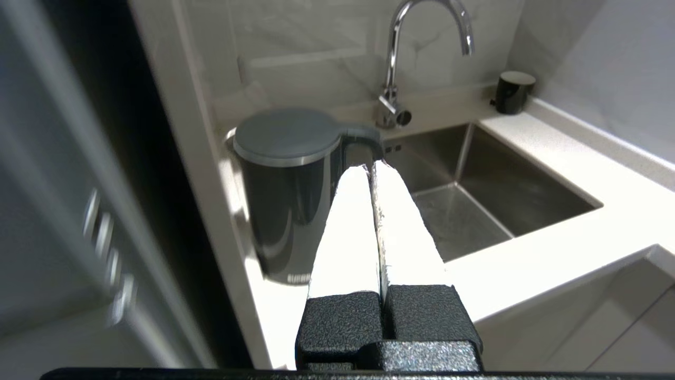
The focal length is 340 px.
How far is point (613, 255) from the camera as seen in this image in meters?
0.56

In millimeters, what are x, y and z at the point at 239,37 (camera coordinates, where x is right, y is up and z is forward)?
(-197, 311, 674)

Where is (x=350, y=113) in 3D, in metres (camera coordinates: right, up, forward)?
(0.031, 0.208, 0.876)

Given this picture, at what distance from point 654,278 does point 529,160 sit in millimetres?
321

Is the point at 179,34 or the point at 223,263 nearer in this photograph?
the point at 179,34

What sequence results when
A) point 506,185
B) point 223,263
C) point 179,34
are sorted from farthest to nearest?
point 506,185, point 223,263, point 179,34

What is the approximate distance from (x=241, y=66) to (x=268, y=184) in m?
0.43

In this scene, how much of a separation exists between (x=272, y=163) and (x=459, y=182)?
31.31 inches

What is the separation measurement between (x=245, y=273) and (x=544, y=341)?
0.77m

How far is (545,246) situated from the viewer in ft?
1.88

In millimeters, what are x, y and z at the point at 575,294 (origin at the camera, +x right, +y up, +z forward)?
(449, -190, 647)

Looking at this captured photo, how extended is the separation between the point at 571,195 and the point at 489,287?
1.208 ft

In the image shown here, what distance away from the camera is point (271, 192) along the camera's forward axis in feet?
1.28

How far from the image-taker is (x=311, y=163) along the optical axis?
1.237 ft

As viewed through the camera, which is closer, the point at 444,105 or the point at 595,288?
the point at 595,288

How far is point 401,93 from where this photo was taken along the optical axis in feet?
3.02

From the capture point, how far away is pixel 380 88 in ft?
2.90

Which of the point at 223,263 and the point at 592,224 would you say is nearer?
the point at 223,263

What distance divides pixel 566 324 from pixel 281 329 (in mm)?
670

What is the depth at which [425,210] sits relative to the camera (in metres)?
0.96

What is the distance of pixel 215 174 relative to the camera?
20.2 centimetres

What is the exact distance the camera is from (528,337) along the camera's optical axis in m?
0.68

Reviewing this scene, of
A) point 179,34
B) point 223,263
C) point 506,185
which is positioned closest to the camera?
point 179,34
